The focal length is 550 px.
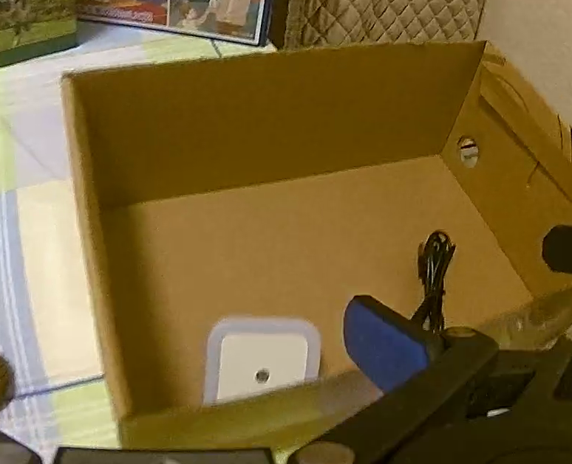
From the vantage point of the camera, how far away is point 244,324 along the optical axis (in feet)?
1.001

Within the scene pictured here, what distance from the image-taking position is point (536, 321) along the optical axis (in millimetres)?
297

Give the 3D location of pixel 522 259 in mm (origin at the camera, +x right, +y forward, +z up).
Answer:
(200, 434, -27)

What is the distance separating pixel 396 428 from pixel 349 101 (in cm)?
35.8

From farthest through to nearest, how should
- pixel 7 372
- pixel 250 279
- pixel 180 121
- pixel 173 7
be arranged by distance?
1. pixel 173 7
2. pixel 250 279
3. pixel 180 121
4. pixel 7 372

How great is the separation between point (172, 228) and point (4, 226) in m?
0.127

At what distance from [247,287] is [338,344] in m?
0.075

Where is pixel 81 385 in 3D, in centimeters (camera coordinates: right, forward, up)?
(-12.2, 31.6, -9.8)

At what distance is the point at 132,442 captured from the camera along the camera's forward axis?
0.687 ft

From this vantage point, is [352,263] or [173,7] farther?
[173,7]

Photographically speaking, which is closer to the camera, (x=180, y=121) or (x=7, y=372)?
(x=7, y=372)

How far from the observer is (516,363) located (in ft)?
0.308

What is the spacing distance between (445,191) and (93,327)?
1.052 ft

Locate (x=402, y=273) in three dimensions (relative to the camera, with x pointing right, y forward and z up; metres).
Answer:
(0.091, 0.421, -0.033)

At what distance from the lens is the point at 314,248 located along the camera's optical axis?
16.50 inches

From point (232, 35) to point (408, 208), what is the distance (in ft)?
0.877

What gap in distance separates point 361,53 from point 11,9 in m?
0.327

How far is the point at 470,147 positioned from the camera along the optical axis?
1.549 feet

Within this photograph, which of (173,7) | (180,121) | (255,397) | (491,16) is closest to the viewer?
(255,397)

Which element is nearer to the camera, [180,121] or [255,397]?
[255,397]

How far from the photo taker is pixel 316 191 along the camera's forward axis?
45.5 cm

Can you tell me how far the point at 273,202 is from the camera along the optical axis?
43.7cm

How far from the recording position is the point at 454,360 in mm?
93
